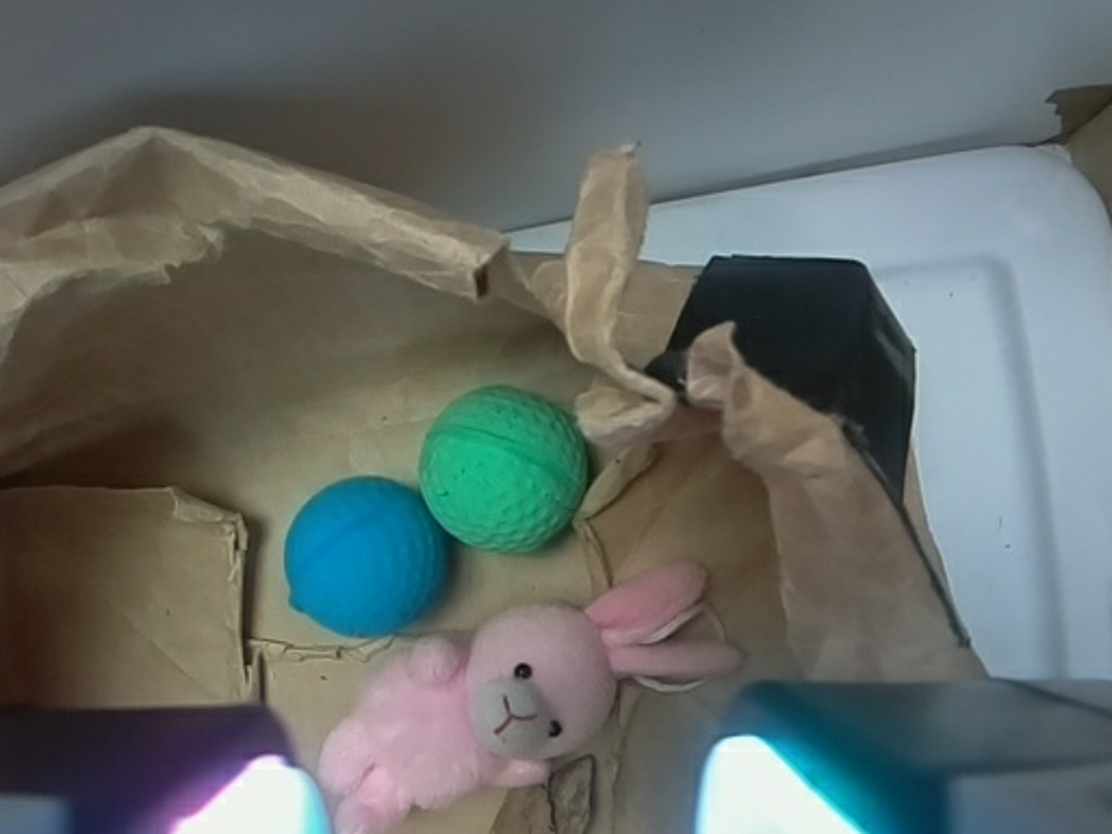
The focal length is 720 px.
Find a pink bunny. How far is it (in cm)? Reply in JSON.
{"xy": [467, 713], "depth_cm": 16.9}
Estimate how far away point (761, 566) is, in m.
0.18
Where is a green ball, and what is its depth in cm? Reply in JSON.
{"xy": [506, 468], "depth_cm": 15.7}
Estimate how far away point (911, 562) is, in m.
0.07
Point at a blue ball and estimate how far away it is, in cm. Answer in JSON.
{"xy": [365, 544], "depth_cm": 16.6}
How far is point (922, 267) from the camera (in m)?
0.17
